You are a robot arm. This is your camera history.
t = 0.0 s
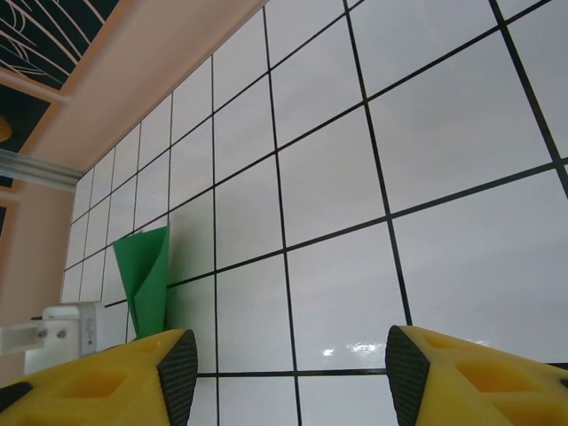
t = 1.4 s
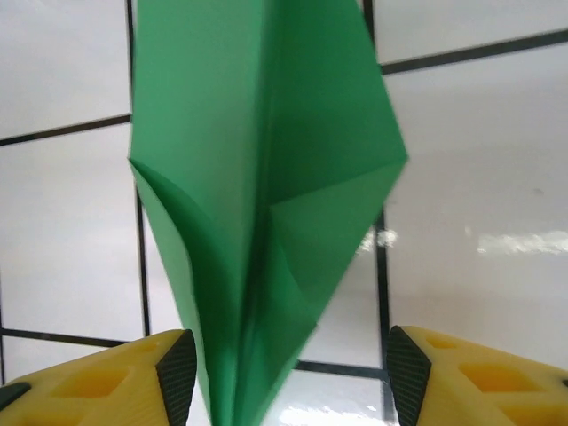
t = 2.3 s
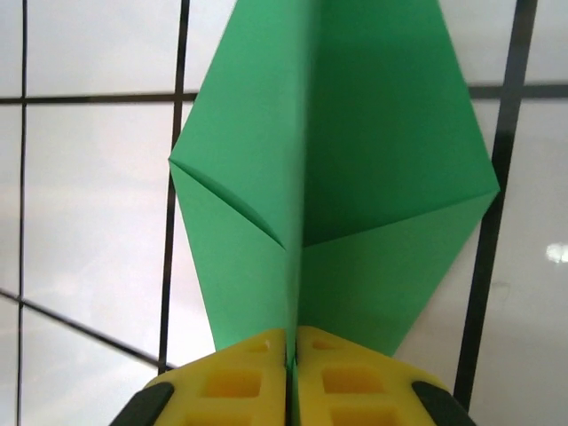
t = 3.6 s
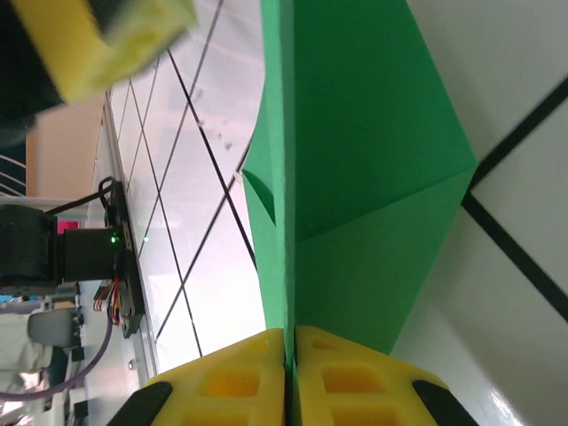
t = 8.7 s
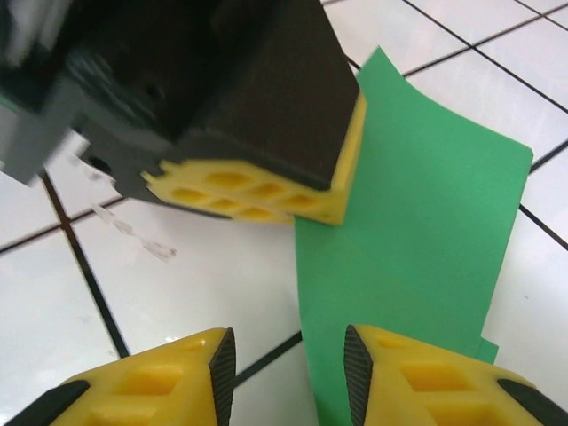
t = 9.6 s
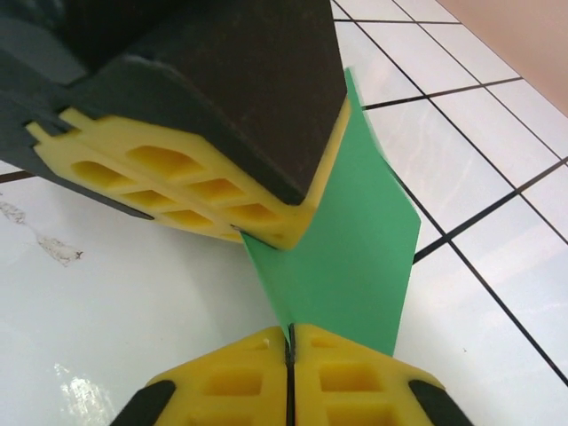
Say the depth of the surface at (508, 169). 262 mm.
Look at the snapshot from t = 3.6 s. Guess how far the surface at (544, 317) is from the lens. 79 mm.
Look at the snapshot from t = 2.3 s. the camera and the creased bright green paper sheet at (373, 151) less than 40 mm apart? No.
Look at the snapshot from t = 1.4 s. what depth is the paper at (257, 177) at 128 mm.
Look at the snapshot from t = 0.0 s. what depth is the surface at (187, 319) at 386 mm.
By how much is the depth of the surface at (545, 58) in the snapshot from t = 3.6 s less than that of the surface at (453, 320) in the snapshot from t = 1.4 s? 28 mm.
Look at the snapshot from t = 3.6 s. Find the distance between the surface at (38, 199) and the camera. 656 mm.
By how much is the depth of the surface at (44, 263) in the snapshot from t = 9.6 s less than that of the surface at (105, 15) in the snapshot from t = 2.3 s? 23 mm.
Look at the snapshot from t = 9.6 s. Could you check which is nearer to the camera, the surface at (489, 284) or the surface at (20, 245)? The surface at (20, 245).
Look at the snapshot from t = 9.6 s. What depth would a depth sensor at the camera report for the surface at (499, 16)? 420 mm.
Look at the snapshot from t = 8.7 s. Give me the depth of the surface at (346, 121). 91 mm.
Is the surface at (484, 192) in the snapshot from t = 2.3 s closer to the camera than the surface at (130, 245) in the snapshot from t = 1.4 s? Yes.
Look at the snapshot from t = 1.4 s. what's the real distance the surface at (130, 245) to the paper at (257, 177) 69 mm.
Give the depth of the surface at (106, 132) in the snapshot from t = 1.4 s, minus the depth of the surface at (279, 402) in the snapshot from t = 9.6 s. 100 mm.
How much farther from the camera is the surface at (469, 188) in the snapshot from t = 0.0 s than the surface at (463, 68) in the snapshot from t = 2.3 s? 133 mm.
